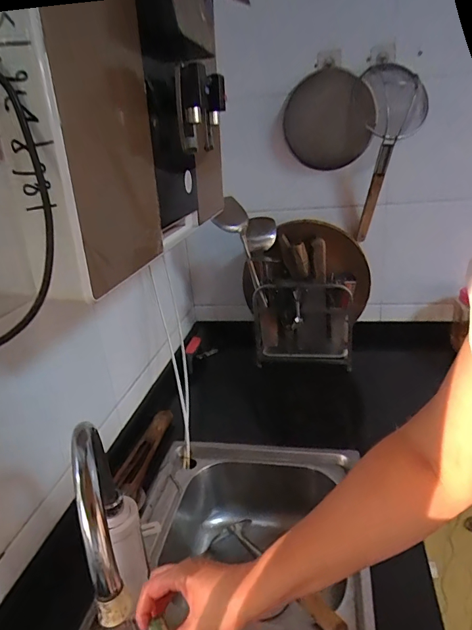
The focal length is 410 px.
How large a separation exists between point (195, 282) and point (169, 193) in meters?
0.560

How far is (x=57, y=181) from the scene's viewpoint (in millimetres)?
362

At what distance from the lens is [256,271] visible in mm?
1075

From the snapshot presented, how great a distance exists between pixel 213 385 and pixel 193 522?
0.428m

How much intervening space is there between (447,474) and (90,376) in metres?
0.699

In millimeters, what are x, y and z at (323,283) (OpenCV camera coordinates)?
(220, -79, 1042)

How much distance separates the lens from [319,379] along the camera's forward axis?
131.3 cm

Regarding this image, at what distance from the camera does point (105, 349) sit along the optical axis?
0.857 m

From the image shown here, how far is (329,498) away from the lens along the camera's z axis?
42.0 centimetres

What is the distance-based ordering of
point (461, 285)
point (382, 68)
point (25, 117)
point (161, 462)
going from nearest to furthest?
point (25, 117), point (161, 462), point (382, 68), point (461, 285)

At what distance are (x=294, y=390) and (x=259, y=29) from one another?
95.9cm

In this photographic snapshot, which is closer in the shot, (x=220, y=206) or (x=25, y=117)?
(x=25, y=117)

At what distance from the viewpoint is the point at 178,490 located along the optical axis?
80.6 centimetres

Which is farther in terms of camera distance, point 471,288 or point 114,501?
point 114,501

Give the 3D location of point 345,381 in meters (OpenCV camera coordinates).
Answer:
(0.347, 0.211, 1.309)

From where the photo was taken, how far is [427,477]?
394 millimetres

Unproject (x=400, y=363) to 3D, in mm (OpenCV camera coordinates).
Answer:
(515, 152, 1297)

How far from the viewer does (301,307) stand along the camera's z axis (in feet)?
3.424

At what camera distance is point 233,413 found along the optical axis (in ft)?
4.133

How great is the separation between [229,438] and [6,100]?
1.095m

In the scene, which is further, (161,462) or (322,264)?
(322,264)

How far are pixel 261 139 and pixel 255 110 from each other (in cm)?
9.3

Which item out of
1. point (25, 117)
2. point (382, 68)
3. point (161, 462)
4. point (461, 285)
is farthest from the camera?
point (461, 285)
